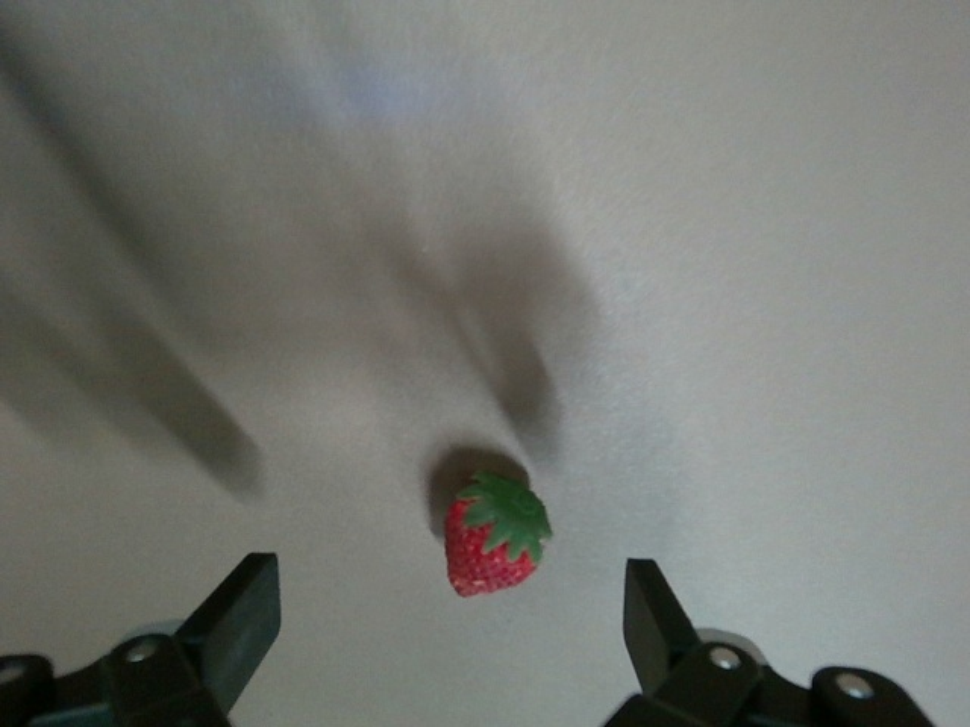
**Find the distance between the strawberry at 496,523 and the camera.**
About 16.1 cm

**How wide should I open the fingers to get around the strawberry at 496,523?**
About 3.0 cm

